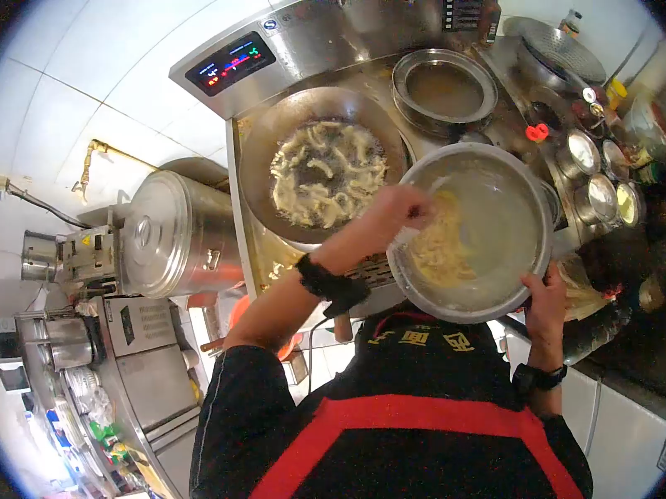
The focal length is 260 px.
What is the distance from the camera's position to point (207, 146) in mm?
1059

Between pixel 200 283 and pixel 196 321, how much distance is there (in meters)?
0.697

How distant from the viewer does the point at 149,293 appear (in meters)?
0.879

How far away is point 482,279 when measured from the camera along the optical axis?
42.2cm

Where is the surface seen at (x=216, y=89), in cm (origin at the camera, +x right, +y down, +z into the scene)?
(-36.5, -49.5, 61.6)

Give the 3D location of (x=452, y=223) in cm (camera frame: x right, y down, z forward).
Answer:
(24.4, -5.4, 48.1)

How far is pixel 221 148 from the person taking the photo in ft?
3.533

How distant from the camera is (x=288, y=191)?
0.632 m

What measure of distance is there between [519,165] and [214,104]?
83.6 cm

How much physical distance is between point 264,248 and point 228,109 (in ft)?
1.634

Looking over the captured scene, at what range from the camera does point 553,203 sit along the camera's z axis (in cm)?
48.9

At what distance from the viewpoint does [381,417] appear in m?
0.200

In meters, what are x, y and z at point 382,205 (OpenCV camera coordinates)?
(0.060, -0.053, 0.305)

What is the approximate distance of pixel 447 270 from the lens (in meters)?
0.460

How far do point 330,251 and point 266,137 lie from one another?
0.520 m

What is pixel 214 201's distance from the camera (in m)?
0.897
